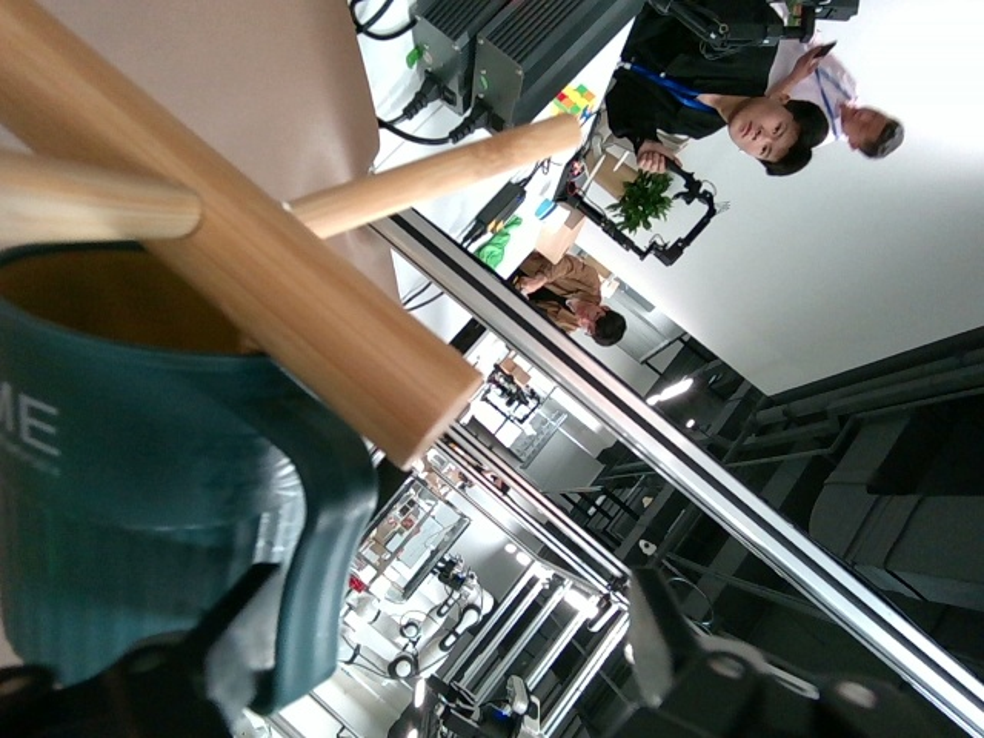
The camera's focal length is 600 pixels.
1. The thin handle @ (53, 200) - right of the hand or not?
no
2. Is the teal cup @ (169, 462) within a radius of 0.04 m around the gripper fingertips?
no
